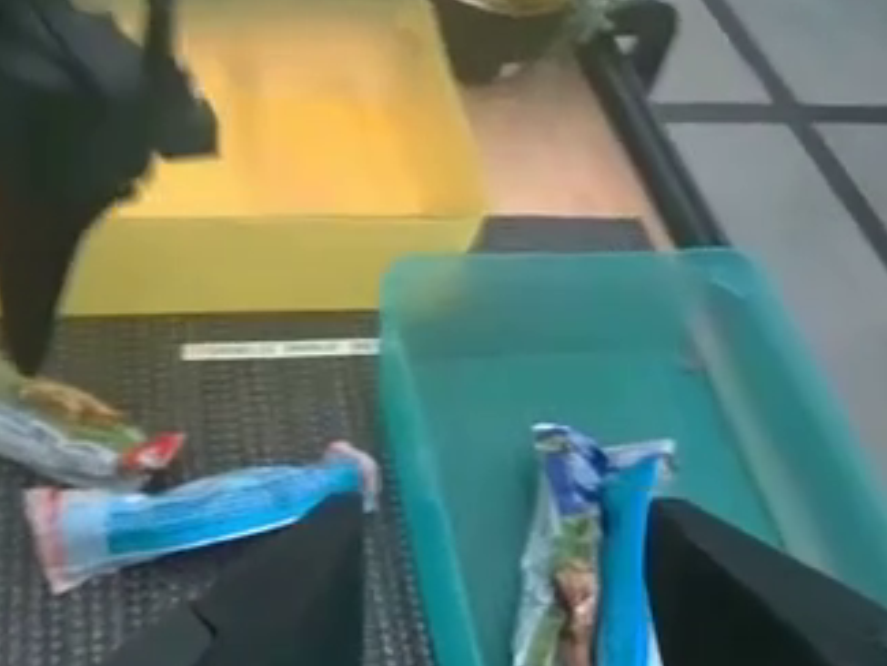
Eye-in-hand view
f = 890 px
What is the projected distance from the fingertips to the yellow bin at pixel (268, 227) along the approach direction?
Answer:
0.295 m
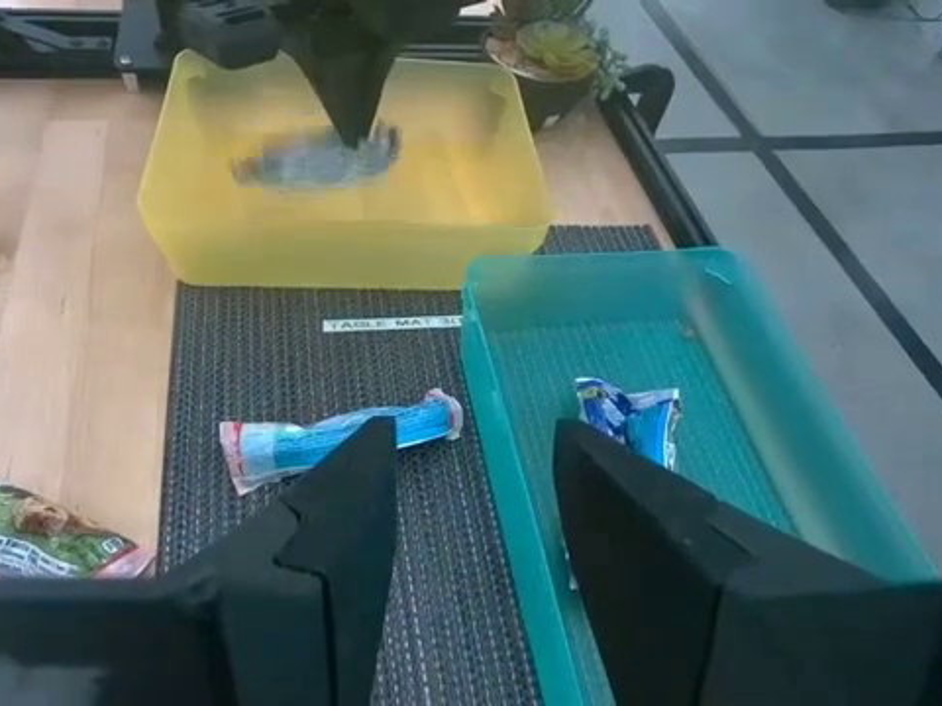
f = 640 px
What is the projected distance from the fingertips to the yellow bin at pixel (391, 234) along the approach direction?
Answer:
0.301 m
